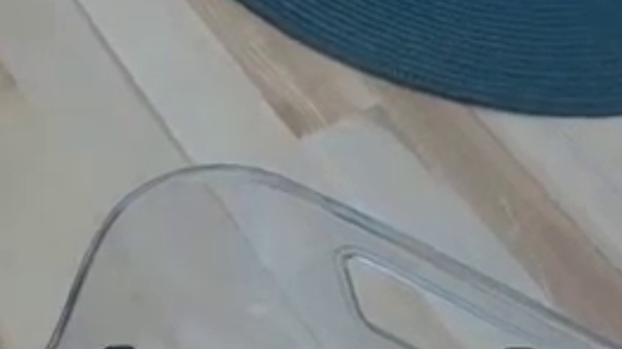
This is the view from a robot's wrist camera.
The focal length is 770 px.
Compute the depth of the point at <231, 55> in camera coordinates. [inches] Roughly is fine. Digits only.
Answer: 14
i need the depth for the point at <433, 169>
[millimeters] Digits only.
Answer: 330
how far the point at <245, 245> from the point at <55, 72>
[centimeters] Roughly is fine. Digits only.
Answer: 11
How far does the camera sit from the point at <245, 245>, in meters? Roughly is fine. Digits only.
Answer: 0.29
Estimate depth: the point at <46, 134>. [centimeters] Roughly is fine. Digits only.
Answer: 30
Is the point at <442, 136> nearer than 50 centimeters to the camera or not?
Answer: Yes.
